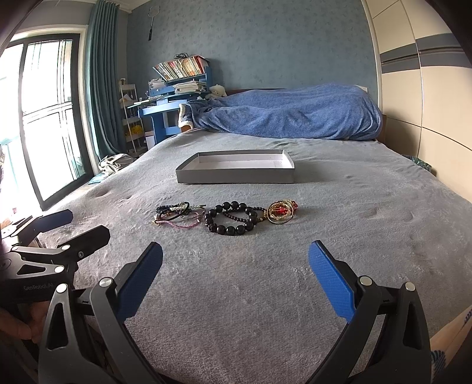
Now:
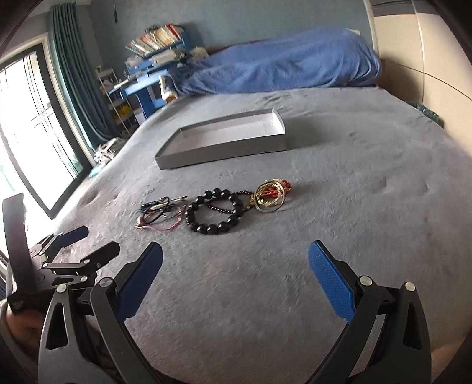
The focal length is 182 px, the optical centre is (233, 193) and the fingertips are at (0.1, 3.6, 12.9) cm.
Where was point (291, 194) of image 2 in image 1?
[297, 213]
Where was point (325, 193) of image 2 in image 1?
[325, 215]
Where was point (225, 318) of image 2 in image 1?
[241, 300]
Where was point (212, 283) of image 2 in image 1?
[229, 271]
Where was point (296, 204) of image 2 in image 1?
[301, 220]
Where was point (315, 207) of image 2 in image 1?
[317, 224]
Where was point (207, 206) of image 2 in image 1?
[224, 215]
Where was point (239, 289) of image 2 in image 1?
[254, 276]
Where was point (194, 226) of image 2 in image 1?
[212, 227]
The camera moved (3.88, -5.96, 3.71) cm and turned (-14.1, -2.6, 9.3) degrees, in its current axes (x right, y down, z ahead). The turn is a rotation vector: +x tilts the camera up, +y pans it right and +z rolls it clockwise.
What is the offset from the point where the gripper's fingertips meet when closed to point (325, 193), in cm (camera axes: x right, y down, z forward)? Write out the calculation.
Match in image 1: (325, 215)
Lens distortion: large, but it has little effect on this depth
With the camera's turn undone = (325, 215) rotated by (14.1, 2.6, -9.3) degrees = (335, 154)
Disparity in y = 154 - 193 = -39 px
Pixels from centre = 154 - 193 = -39 px
Depth = (focal length × move down - pixels from centre × move ahead) / disparity = (182 × (-5.96) - (-39) × 3.71) / (-39) = (-1084.72 - (-144.69)) / (-39) = -940.03 / (-39) = 24.1 cm
Right of the camera ≈ 13.3 cm
Down from the camera ≈ -0.1 cm
From the fingertips = (right, down, depth) - fingertips = (13.3, -0.1, 24.1) - (0.1, 3.6, 12.9) = (13.2, -3.7, 11.2) cm
Between the fingers? no
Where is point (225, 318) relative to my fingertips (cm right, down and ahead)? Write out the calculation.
Match in image 1: (241, 300)
Lens distortion: too large to triangulate
Estimated depth ≈ 14.8 cm
Right of the camera ≈ -0.8 cm
Down from the camera ≈ 12.2 cm
From the fingertips = (right, down, depth) - fingertips = (-0.8, 12.2, 14.8) - (0.1, 3.6, 12.9) = (-0.9, 8.6, 1.9) cm
Between the fingers? no
